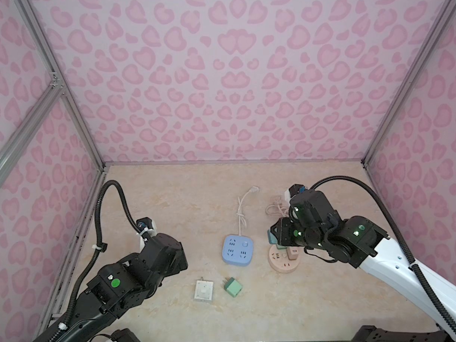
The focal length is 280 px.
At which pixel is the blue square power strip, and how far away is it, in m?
(238, 249), 0.935 m
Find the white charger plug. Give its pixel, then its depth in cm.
(203, 288), 85.3 cm
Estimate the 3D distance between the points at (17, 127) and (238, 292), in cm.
79.5
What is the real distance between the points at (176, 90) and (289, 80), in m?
0.404
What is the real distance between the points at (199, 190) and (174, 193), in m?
0.102
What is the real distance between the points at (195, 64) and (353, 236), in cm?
73.7
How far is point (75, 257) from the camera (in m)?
0.981
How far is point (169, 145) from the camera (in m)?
1.201
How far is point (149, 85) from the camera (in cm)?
99.0
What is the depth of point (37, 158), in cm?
86.8
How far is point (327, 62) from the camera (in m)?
0.935
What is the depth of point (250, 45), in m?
0.900
